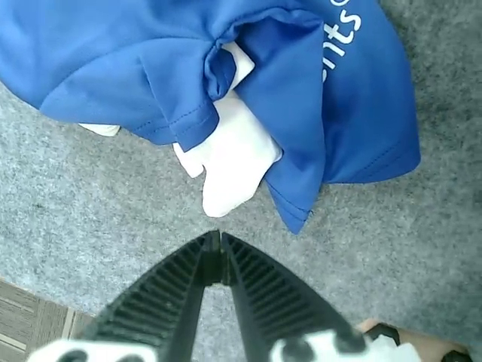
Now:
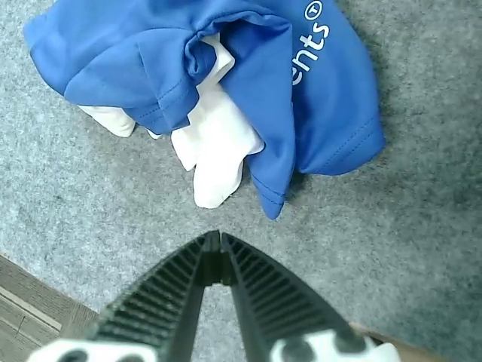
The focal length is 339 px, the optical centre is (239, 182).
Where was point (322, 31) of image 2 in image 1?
[352, 22]
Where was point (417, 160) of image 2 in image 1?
[440, 160]
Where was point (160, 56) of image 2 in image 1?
[172, 75]
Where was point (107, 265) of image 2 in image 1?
[108, 275]
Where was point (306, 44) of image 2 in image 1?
[330, 36]
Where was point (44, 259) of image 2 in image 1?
[34, 273]
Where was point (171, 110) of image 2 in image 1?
[186, 135]
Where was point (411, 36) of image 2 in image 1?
[442, 20]
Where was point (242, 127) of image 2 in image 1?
[260, 138]
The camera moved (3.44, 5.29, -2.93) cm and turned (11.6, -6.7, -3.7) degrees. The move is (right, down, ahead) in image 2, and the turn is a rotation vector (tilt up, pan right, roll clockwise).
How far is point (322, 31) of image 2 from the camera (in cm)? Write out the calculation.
In image 1: (352, 22)
Lens distortion: small
Without the rotation = (352, 22) rotated by (-11.6, 6.7, 3.7) degrees = (396, 103)
Shift in x = 396 - 322 = 74 px
Pixels from centre = 396 - 239 = 157 px
Depth = (focal length * move right - pixels from centre * move ahead) / shift = (339 * 3.44 - 157 * (-2.93)) / 74 = (1166.16 - (-460.01)) / 74 = 1626.17 / 74 = 22.0 cm
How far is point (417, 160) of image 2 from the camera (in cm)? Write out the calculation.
In image 1: (440, 160)
Lens distortion: small
Without the rotation = (440, 160) rotated by (-11.6, 6.7, 3.7) degrees = (500, 246)
Shift in y = 246 - 160 = 86 px
Pixels from centre = 246 - 182 = 64 px
Depth = (focal length * move down - pixels from centre * move ahead) / shift = (339 * 5.29 - 64 * (-2.93)) / 86 = (1793.31 - (-187.52)) / 86 = 1980.83 / 86 = 23.0 cm
